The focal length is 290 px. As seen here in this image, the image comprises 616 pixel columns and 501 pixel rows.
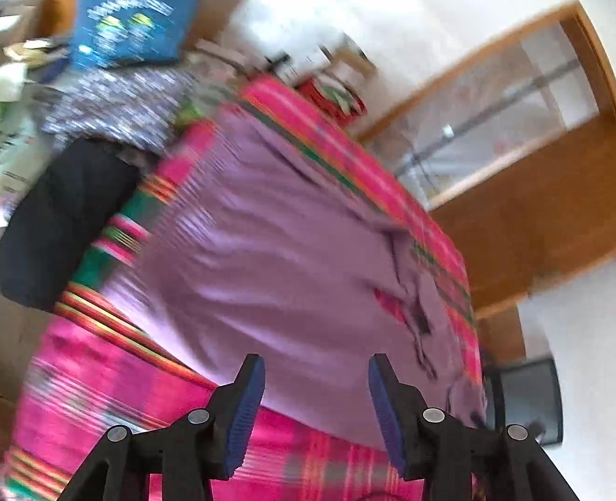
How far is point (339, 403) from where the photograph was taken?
26.8cm

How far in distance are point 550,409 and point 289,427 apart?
1.231 metres

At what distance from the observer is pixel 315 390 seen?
259 millimetres

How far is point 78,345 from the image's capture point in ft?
0.507

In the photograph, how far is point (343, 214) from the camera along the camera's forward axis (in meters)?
0.421

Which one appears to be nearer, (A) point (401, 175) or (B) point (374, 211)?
(B) point (374, 211)

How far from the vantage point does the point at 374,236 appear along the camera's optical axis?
458 millimetres

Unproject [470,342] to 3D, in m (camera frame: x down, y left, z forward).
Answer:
(0.213, -0.392, 0.587)

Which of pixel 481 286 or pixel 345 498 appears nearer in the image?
pixel 345 498

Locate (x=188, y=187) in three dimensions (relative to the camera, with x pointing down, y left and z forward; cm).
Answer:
(-6.8, 12.3, 27.5)

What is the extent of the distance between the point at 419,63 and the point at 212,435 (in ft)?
4.960

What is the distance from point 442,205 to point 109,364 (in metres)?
2.112

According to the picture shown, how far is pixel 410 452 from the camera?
0.197 ft

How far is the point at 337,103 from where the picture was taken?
1.090m

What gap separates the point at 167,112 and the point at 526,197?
5.555 feet

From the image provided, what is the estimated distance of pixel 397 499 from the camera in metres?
0.253

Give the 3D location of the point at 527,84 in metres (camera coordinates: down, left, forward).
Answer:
(-1.082, -1.295, 1.145)

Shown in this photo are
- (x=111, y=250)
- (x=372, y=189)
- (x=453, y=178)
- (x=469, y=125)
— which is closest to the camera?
(x=111, y=250)

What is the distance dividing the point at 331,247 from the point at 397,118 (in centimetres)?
127.2

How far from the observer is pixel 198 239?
25.2 cm

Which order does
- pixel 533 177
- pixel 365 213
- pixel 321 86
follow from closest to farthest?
pixel 365 213 → pixel 321 86 → pixel 533 177

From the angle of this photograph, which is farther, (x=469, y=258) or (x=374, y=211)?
(x=469, y=258)

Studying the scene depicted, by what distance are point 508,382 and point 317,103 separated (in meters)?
1.489
